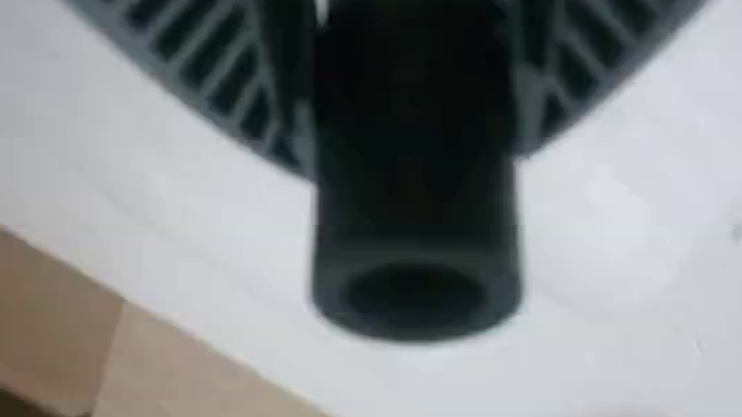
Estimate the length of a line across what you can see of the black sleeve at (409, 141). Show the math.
Real size ≈ 3.6 cm
Edge pixels: (317, 141), (515, 141)
Apparent size = 515 - 317 = 198 px
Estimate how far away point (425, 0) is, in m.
0.111
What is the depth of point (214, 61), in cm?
9.1
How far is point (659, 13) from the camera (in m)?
0.083
